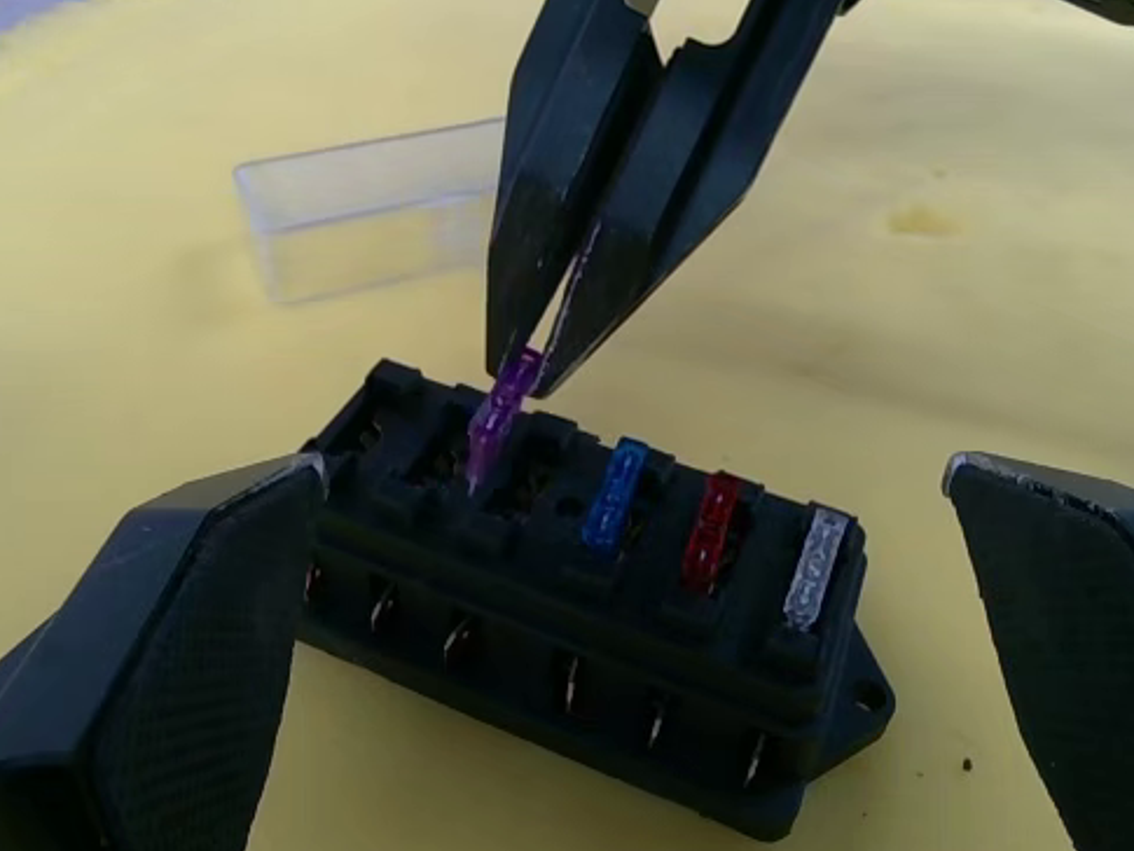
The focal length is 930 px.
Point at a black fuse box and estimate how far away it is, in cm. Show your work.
Pixel: (464, 594)
Endpoints: (534, 740), (658, 452)
Span in pixels = √((658 − 534)² + (740 − 452)²) = 314 px
Real span ≈ 4.7 cm
Depth = focal length × real span / span in pixels = 930 × 4.7 / 314 = 13.9 cm
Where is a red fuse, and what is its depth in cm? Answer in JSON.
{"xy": [714, 524], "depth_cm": 12.9}
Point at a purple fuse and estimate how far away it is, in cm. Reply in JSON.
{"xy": [494, 414], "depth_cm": 13.3}
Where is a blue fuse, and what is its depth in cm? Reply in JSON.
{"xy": [604, 524], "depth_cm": 12.8}
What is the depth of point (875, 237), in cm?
25.5
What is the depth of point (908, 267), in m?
0.244
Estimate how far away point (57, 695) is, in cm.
5.9
